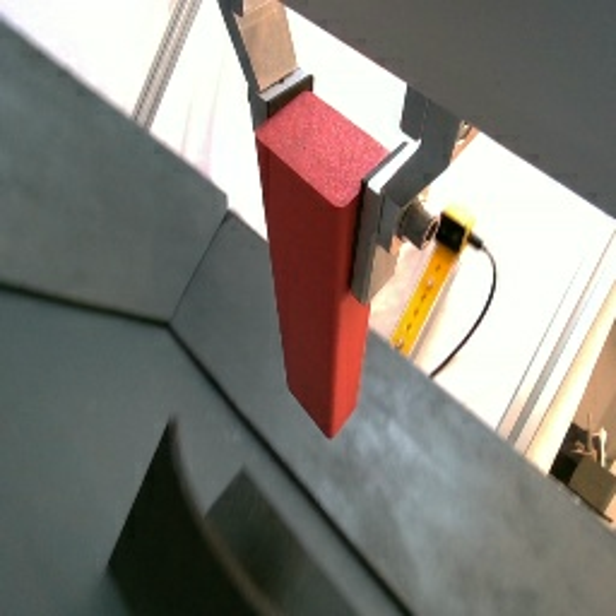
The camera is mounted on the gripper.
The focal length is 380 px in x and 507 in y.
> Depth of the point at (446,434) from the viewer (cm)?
44.3cm.
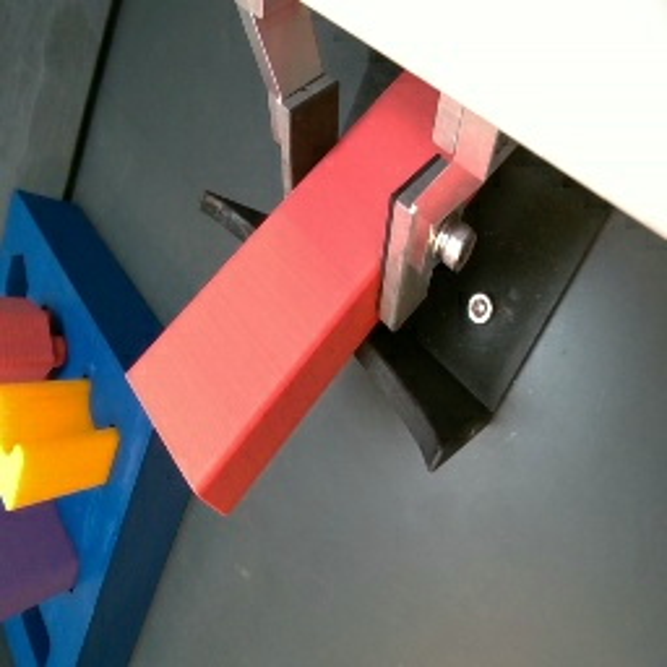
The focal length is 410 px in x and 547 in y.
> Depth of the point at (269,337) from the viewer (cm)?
12.3cm.
